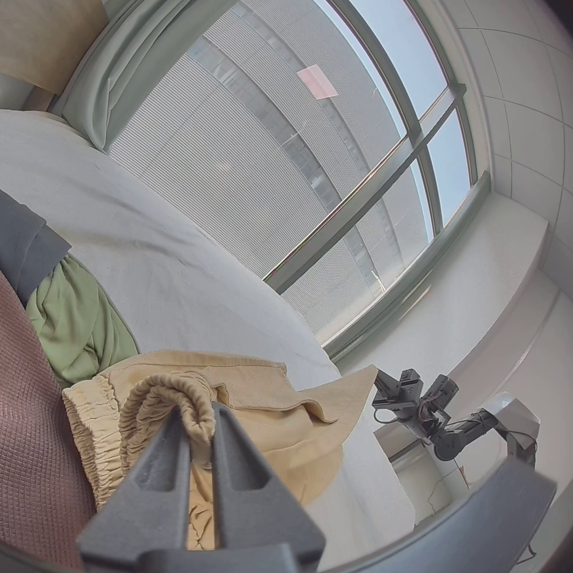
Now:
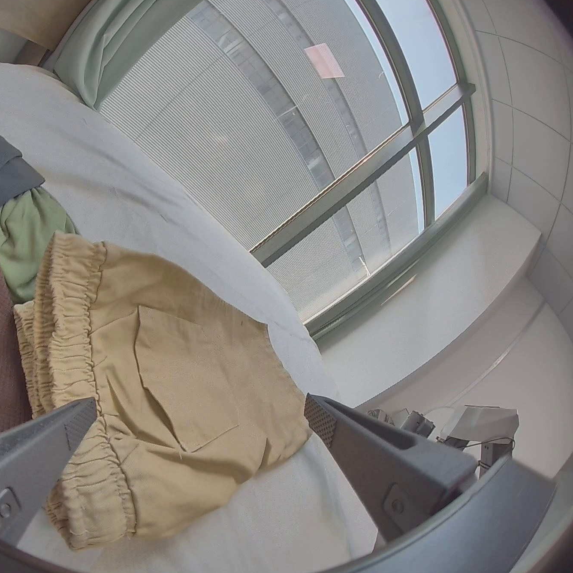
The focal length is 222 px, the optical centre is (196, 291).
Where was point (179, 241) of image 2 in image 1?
[198, 285]
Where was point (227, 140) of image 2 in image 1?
[233, 172]
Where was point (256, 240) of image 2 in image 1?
[269, 267]
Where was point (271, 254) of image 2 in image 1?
[285, 280]
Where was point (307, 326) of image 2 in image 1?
[326, 348]
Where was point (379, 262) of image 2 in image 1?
[393, 276]
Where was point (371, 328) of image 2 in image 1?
[391, 344]
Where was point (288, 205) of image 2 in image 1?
[297, 229]
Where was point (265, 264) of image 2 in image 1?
[280, 291]
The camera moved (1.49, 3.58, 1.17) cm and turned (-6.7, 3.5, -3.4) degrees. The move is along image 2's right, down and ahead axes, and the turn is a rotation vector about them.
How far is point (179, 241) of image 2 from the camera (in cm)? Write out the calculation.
In image 1: (198, 285)
Lens distortion: small
Without the rotation = (198, 285) rotated by (6.7, -3.5, 3.4) degrees = (186, 259)
Parallax in y = 259 - 241 = 18 px
Pixels from centre = 259 - 291 = -32 px
Depth = (focal length * move down - pixels from centre * move ahead) / parallax = (222 * 3.58 - (-32) * 1.17) / 18 = (794.76 - (-37.44)) / 18 = 832.2 / 18 = 46.2 cm
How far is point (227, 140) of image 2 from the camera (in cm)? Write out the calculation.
In image 1: (233, 172)
Lens distortion: too large to triangulate
Depth by eye ~ 99.5 cm
